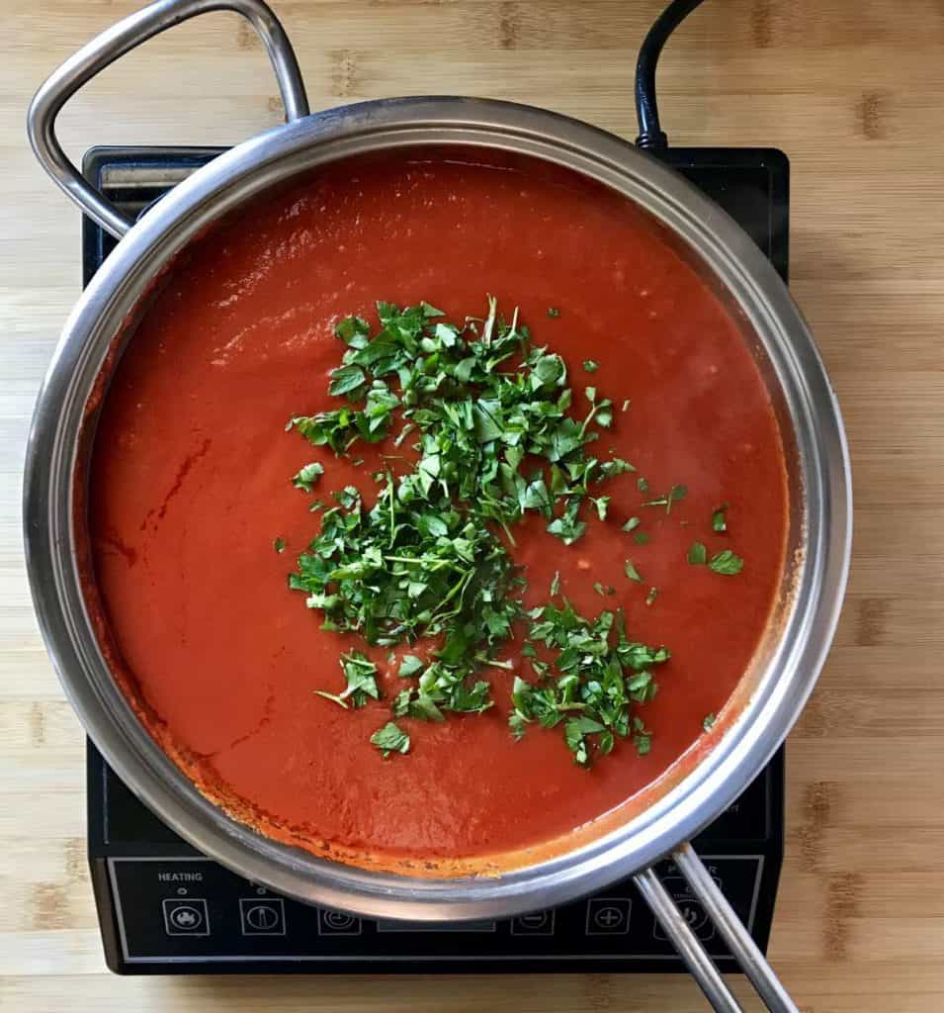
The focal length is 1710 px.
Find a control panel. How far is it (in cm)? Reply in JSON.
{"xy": [325, 936], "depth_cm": 70.0}
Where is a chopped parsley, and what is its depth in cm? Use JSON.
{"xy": [466, 528], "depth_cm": 64.0}
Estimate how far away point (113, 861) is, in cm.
68.6
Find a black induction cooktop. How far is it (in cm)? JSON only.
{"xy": [307, 938], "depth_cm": 70.1}
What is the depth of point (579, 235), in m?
0.650
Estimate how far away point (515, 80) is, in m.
0.735
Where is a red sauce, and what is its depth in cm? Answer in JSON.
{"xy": [246, 498], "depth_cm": 64.6}
